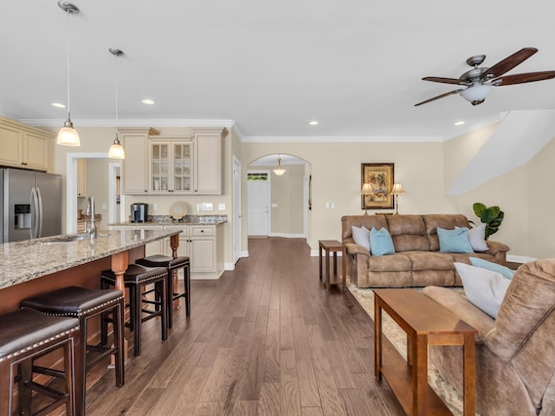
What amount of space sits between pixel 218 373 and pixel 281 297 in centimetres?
157

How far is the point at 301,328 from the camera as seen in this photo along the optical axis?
258 centimetres

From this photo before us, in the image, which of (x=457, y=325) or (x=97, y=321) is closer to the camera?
(x=457, y=325)

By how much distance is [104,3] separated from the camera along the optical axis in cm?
198

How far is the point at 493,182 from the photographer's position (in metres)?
5.49

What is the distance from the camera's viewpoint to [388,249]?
3.75 meters

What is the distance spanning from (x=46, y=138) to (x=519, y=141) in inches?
317

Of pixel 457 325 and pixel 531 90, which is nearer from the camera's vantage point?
pixel 457 325

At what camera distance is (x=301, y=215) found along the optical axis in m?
8.98

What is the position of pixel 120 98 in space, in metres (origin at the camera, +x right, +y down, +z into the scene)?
(-2.11, -1.47, 3.73)

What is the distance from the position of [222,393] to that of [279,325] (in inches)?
38.7

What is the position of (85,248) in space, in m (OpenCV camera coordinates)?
(-1.27, 0.27, 1.84)

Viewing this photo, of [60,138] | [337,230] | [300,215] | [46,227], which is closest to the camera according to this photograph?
[60,138]

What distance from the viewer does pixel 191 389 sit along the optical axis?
1.77 metres

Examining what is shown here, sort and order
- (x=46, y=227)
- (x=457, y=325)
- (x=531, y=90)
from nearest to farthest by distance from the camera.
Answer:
(x=457, y=325) < (x=531, y=90) < (x=46, y=227)

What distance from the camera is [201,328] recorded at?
261cm

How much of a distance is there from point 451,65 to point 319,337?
305 centimetres

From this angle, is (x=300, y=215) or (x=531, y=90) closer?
(x=531, y=90)

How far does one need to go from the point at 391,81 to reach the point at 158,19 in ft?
8.25

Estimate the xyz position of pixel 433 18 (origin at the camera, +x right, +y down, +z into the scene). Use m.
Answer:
(1.23, -1.48, 2.15)

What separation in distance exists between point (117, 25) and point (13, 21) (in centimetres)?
79

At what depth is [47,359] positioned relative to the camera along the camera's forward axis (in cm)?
188

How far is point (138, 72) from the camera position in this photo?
9.91 feet
